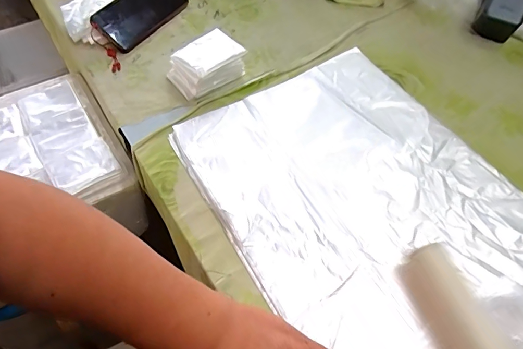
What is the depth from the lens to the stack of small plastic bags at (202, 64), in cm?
55.8
